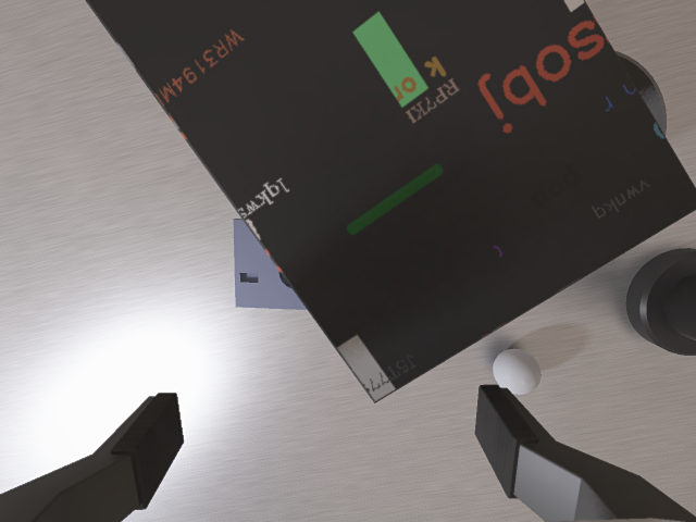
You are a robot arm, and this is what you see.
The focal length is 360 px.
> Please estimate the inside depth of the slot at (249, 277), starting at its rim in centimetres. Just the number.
0.5
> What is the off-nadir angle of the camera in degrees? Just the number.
9
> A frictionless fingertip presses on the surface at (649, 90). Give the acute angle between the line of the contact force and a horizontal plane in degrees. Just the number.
9
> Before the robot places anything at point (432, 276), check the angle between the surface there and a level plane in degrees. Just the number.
0
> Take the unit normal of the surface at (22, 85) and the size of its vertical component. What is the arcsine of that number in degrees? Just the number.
90
